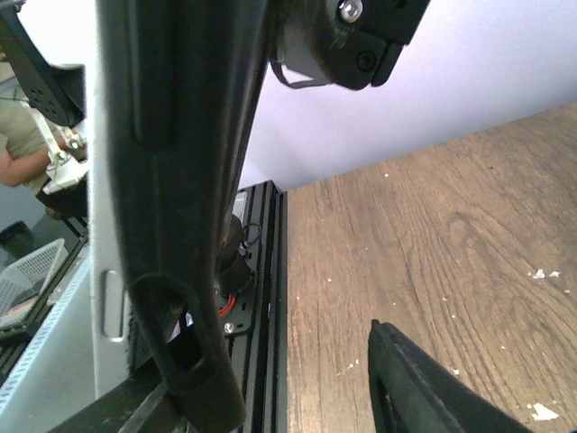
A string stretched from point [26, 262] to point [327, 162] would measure 1183 mm.
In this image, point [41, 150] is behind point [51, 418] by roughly 827 mm.
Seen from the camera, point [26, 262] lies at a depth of 1274 mm.
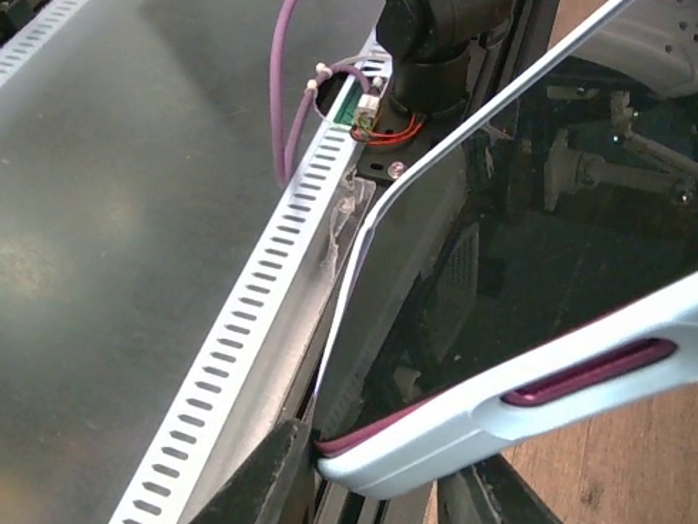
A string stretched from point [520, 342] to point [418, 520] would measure 288 mm.
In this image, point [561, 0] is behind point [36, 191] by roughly 78 mm.
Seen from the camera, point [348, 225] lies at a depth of 426 mm.
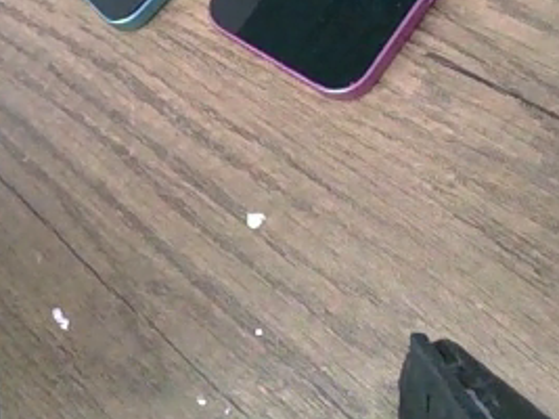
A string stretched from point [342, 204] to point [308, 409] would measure 61 mm.
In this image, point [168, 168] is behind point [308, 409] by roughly 39 mm.
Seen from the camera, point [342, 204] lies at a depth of 259 mm.
